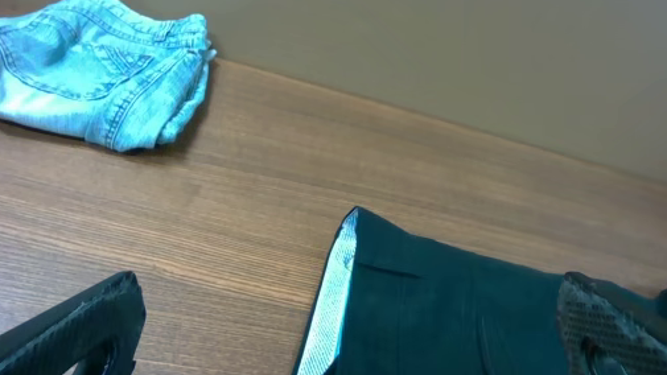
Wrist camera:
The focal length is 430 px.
State whether the blue garment seen at x=86, y=70 appears left or right of the gripper.
left
how far in front of the tool tip is the blue garment seen at x=86, y=70, along the approach
Use centimeters. A rough figure will do. Just the number.
34
